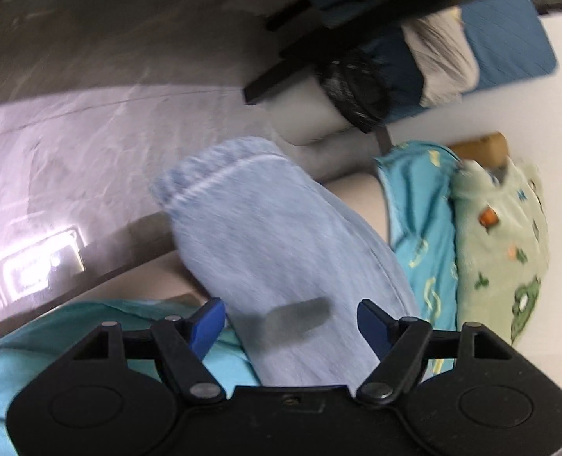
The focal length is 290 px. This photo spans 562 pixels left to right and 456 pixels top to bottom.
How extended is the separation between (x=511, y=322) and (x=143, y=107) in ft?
3.182

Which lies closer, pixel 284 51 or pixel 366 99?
pixel 366 99

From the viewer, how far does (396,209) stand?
363mm

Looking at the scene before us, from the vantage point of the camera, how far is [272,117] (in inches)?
29.26

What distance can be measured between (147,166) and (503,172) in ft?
2.561

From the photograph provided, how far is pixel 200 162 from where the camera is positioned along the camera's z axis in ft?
0.525

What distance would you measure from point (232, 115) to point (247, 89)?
8.7 cm

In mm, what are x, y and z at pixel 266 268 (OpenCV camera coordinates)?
(-8, 23, 166)

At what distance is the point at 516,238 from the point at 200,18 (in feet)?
3.169

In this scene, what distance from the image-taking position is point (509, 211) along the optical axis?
0.514 metres

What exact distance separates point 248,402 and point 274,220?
12.2cm

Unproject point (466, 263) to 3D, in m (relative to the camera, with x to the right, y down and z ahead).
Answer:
(0.377, 0.071, 0.503)

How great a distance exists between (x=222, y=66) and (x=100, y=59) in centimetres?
31.9

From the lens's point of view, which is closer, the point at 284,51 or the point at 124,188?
the point at 124,188

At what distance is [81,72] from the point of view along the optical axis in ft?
1.338

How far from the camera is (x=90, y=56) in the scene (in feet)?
1.375

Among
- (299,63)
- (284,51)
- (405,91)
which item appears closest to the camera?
(299,63)

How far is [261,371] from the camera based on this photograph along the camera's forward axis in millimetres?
165

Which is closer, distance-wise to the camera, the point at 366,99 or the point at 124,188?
the point at 124,188

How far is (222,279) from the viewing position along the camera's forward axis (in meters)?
0.161

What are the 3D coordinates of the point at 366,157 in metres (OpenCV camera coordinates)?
(0.330, -0.275, 1.080)

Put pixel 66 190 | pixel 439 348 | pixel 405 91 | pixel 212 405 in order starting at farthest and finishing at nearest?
pixel 405 91 > pixel 66 190 > pixel 439 348 > pixel 212 405

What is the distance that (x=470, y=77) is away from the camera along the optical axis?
517mm
